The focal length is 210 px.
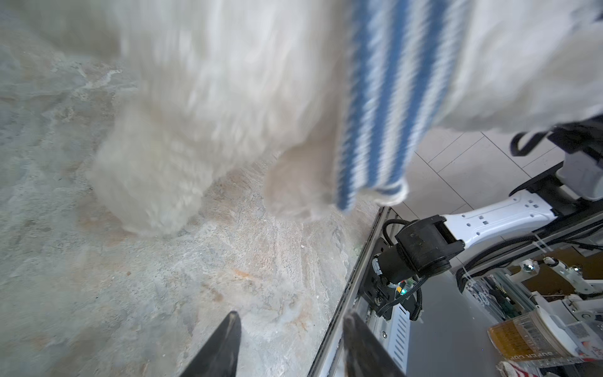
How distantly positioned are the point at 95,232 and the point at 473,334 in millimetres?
777

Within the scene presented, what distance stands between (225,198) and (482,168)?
0.673 m

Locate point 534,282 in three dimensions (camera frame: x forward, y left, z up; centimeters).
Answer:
(98.6, -114.2, -35.6)

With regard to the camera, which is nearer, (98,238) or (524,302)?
(98,238)

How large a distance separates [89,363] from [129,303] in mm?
46

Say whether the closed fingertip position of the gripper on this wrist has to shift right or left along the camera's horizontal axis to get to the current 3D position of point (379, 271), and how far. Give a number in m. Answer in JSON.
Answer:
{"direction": "right", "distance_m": 0.183}

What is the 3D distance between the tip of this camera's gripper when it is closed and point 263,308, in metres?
0.201

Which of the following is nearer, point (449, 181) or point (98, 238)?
point (98, 238)

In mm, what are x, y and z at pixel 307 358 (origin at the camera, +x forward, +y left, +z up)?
(268, -22, -187)

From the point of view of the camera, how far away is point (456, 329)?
0.493 meters

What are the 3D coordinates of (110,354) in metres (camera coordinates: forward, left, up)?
(0.178, 0.153, -0.121)

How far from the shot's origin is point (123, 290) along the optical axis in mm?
207

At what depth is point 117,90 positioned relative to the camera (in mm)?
357

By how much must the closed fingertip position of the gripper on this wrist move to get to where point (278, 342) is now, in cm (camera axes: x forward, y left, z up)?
(16.6, 1.4, -11.2)

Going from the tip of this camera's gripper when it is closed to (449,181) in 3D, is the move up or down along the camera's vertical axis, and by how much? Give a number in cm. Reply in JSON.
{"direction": "up", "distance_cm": 10.3}

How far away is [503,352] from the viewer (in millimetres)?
523

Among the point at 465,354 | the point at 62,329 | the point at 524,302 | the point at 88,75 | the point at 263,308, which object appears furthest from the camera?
the point at 524,302

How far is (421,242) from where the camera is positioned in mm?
374

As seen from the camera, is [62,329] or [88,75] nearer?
[62,329]

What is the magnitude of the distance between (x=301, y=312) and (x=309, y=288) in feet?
0.131

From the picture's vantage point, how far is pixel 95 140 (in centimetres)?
28.4

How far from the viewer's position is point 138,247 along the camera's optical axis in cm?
23.7

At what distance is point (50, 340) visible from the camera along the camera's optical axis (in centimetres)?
16.5

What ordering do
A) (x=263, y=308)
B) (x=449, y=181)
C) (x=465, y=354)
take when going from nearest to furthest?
(x=263, y=308), (x=465, y=354), (x=449, y=181)

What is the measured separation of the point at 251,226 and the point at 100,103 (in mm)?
289

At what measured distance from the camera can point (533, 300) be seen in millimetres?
951

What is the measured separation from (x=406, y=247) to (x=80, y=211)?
18.86 inches
